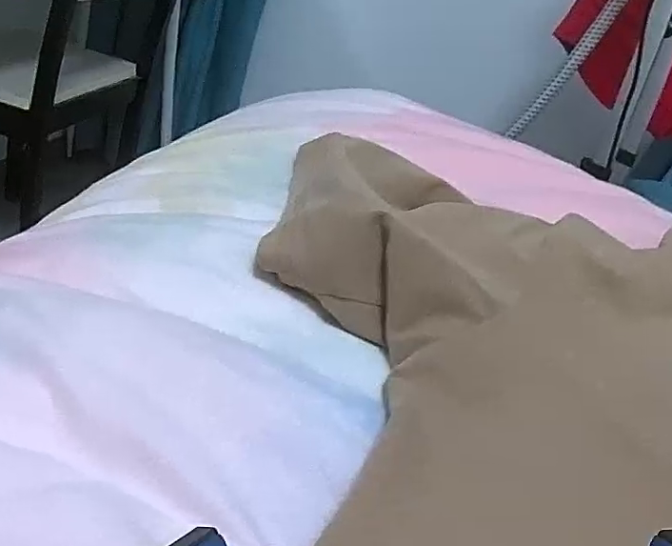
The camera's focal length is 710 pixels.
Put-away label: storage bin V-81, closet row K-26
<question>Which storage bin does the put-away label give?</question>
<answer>Bin V-81</answer>
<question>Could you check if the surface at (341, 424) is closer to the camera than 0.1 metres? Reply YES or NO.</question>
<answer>NO</answer>
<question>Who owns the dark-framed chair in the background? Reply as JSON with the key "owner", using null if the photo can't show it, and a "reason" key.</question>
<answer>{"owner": null, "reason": "The photo does not show who owns the chair."}</answer>
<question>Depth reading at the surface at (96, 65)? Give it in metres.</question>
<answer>1.34 metres</answer>
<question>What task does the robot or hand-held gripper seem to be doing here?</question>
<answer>It seems to be handling or folding a piece of clothing on a bed.</answer>
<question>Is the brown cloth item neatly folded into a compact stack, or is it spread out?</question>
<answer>It is spread out, with some creases.</answer>
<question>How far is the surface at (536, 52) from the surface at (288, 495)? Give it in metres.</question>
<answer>1.46 metres</answer>
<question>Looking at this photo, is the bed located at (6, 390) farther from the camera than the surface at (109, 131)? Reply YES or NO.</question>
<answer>NO</answer>
